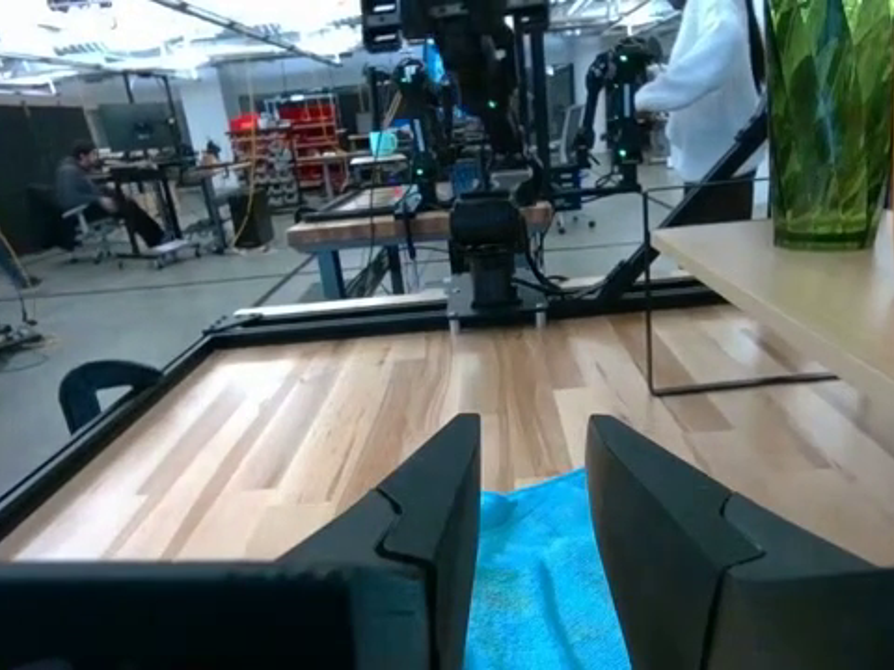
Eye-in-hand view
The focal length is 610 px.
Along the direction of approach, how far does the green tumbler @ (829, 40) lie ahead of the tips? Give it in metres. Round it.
Along the tool axis, the green tumbler @ (829, 40) sits beyond the tool tip by 0.29 metres.
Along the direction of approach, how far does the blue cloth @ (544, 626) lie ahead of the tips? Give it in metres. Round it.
Along the tool axis, the blue cloth @ (544, 626) sits beyond the tool tip by 0.13 metres.
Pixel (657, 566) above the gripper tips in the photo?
No.
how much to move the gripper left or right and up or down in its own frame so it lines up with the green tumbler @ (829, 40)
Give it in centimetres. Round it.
The sideways and vertical offset from the gripper's axis to the green tumbler @ (829, 40) is 19 centimetres to the right and 10 centimetres up.
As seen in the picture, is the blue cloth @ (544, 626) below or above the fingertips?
In the picture, the blue cloth @ (544, 626) is below the fingertips.
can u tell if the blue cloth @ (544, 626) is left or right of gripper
From the hand's current position, the blue cloth @ (544, 626) is to the right.
